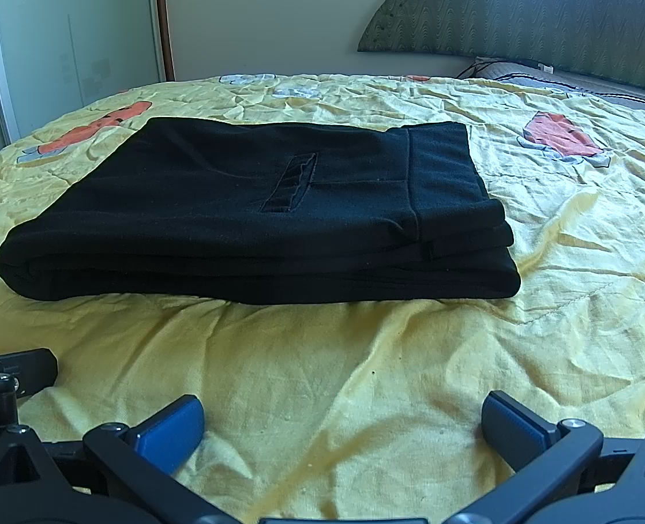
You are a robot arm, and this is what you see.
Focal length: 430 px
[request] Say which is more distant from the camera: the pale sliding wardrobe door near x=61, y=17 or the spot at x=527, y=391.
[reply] The pale sliding wardrobe door near x=61, y=17.
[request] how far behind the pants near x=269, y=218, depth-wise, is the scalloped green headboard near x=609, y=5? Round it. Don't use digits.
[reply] Eighty-one centimetres.
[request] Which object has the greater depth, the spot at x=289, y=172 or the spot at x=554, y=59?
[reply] The spot at x=554, y=59.
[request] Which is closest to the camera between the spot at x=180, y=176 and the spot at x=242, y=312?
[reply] The spot at x=242, y=312.
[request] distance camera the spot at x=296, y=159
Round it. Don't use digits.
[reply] Twenty-seven centimetres.
